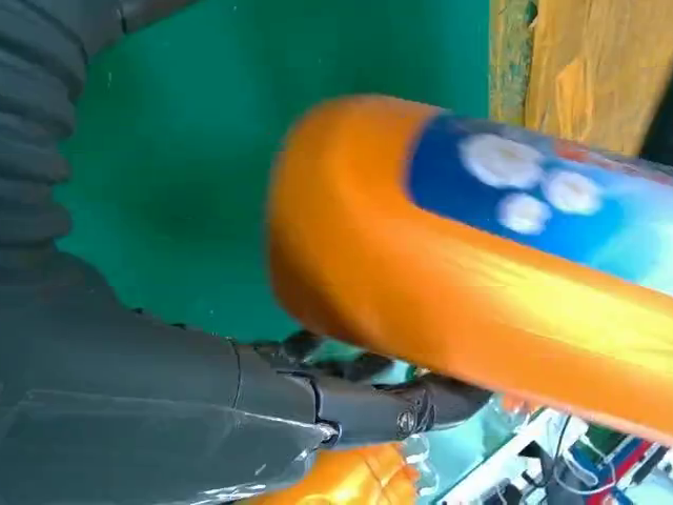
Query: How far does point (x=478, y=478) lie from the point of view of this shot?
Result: 31.1 inches
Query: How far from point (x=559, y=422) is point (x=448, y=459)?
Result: 10.1 inches
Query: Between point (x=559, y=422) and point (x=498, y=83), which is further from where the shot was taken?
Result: point (x=559, y=422)
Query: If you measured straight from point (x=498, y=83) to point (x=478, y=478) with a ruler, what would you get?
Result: 29.0 inches
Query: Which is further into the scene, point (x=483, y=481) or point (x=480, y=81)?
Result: point (x=483, y=481)
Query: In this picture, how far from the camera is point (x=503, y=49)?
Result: 10.7 inches
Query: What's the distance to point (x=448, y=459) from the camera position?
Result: 25.3 inches
